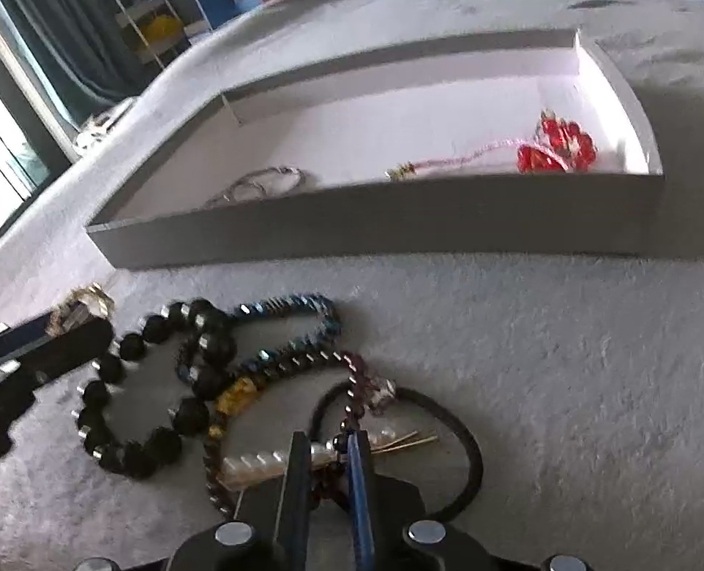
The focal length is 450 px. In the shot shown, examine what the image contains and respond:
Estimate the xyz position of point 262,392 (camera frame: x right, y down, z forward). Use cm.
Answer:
(-3.2, 3.8, 15.7)

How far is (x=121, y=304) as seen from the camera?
23.4 cm

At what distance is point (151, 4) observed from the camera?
1743mm

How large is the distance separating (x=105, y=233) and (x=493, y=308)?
0.206m

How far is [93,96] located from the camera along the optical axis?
1615 millimetres

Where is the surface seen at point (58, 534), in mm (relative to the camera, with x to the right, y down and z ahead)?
(-118, 97, 132)

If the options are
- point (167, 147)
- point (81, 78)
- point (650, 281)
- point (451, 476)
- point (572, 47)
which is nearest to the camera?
point (451, 476)

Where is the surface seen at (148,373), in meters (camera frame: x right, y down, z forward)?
(-0.091, 0.038, 0.185)

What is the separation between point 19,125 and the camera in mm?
1570

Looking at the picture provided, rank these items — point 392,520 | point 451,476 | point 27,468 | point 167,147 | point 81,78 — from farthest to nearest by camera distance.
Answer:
point 81,78 > point 167,147 > point 27,468 > point 451,476 > point 392,520

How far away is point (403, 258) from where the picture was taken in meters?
0.185

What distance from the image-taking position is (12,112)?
59.90 inches

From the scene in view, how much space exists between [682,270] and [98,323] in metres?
0.236

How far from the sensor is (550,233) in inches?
6.15

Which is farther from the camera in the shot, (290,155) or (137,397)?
(290,155)

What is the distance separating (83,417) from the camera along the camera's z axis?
0.536 feet

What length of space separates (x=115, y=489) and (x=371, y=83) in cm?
30.9

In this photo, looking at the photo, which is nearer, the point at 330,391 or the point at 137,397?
the point at 330,391

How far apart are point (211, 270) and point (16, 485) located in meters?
0.151

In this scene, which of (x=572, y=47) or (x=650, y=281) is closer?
(x=650, y=281)

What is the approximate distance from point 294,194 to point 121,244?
0.123 meters

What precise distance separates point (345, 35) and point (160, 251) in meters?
0.435

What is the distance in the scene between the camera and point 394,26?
49.3 centimetres
